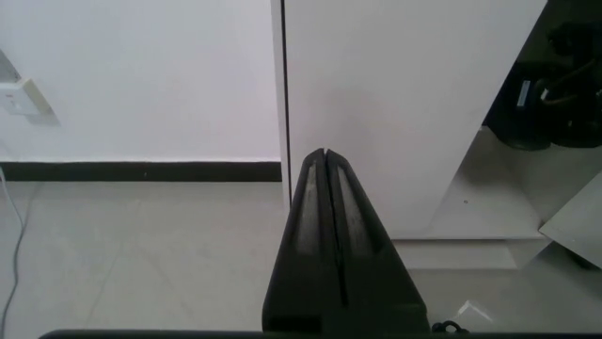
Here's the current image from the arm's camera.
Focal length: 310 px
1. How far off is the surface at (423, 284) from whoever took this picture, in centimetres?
I'd say 58.1 cm.
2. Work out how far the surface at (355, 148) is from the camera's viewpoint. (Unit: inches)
The depth is 14.1 in.
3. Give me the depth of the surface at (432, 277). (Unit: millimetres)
Its depth is about 594 mm.
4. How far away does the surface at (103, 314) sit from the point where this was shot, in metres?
Roughly 0.547 m from the viewpoint.
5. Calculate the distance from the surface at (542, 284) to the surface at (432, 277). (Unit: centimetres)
Roughly 21.4 cm in a straight line.
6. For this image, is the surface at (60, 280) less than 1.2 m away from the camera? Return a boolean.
true
